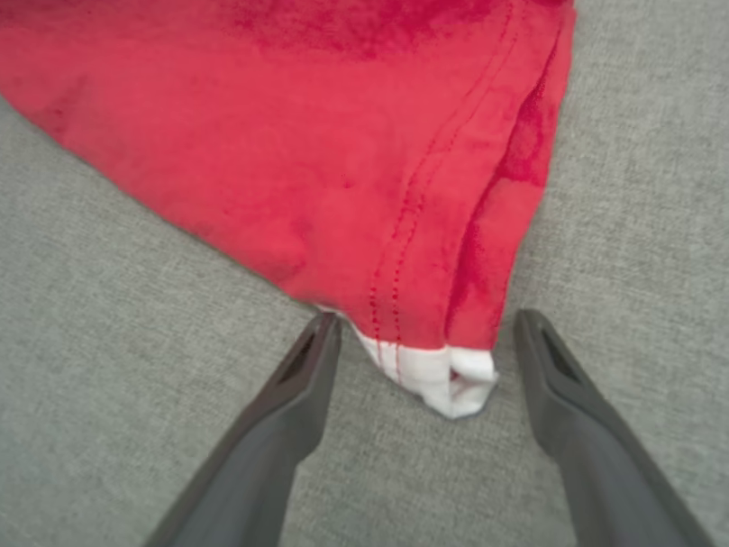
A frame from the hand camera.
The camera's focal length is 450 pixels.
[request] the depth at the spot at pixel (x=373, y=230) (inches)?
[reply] 4.1 inches
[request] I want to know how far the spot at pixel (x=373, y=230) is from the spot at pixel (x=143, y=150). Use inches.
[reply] 3.6 inches
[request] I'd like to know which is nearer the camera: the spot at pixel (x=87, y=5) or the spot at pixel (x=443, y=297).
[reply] the spot at pixel (x=443, y=297)
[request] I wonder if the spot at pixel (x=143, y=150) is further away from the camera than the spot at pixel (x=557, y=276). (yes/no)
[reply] yes
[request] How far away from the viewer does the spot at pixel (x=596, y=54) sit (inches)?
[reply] 5.4 inches
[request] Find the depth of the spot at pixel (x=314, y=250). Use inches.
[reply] 4.4 inches
